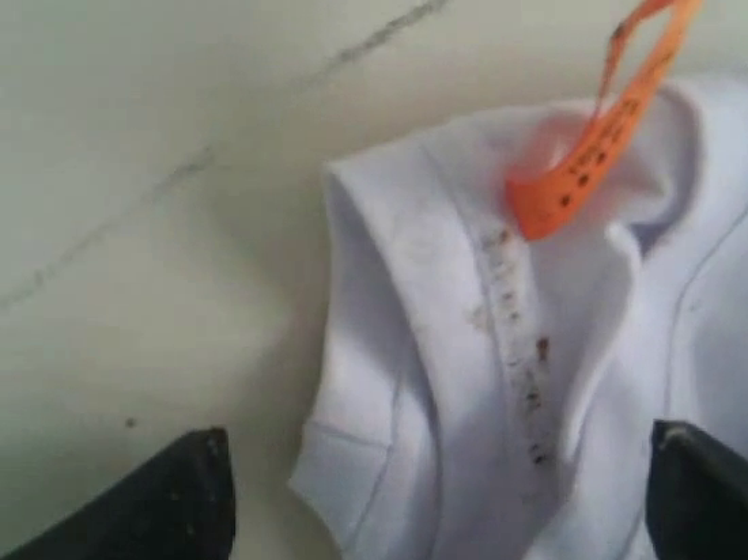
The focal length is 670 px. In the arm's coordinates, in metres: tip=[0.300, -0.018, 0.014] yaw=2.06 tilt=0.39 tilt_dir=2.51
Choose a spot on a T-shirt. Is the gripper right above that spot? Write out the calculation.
T-shirt: at (449, 450)
Where the gripper would land: (414, 442)
Gap right in the image ~ 0.006 m
Gap up in the image ~ -0.002 m
Image right, in the arm's axes = (cos(yaw), sin(yaw)) = (cos(2.06), sin(2.06)) = (-0.470, 0.883)
Image up, in the arm's axes = (-sin(yaw), cos(yaw)) = (-0.883, -0.470)
Move = gap right * image right + gap up * image up = 0.006 * (-0.470, 0.883) + (-0.002) * (-0.883, -0.470) = (-0.001, 0.006) m
Target = tip + move = (0.300, -0.018) + (-0.001, 0.006) = (0.299, -0.012) m
Distance to move = sqrt((-0.001)**2 + 0.006**2) = 0.006 m
Lined up (within 0.02 m)? 0.006 < 0.02, so yes
